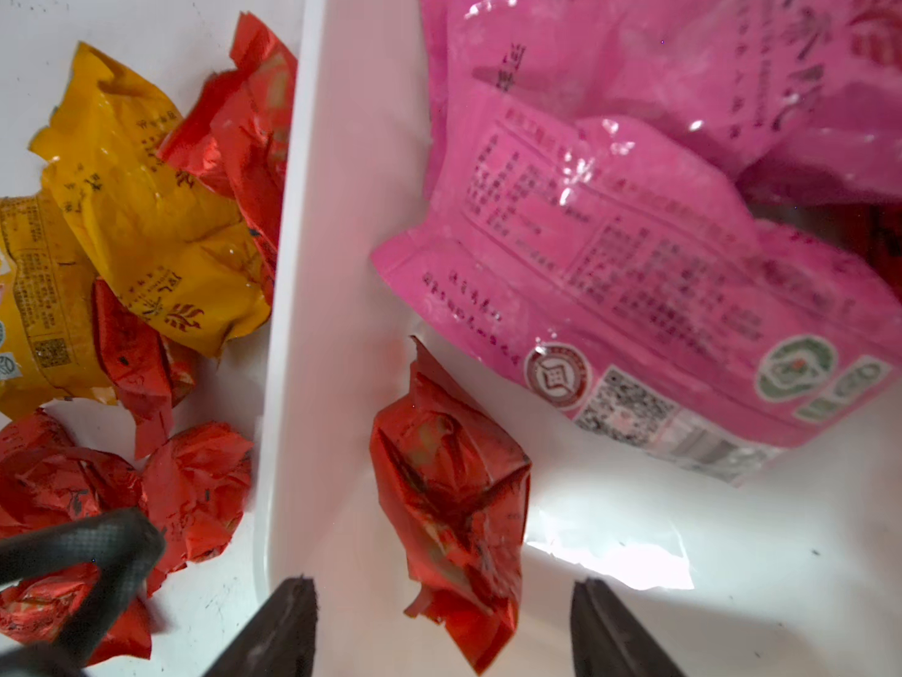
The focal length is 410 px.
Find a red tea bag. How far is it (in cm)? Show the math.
Pixel: (452, 468)
Opposite edges: (389, 517), (528, 491)
Apparent size = sqrt((528 - 389)^2 + (517 - 491)^2) = 141 px
Real size ≈ 4.5 cm
Distance = focal length * real size / apparent size = 410 * 4.5 / 141 = 13.1 cm
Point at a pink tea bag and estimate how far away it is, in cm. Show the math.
Pixel: (706, 334)
Opposite edges: (442, 167), (839, 418)
Apparent size = sqrt((839 - 442)^2 + (418 - 167)^2) = 470 px
Real size ≈ 10.3 cm
Distance = focal length * real size / apparent size = 410 * 10.3 / 470 = 9.0 cm
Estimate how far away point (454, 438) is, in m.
0.128
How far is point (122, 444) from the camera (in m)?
0.236
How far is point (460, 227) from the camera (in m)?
0.104
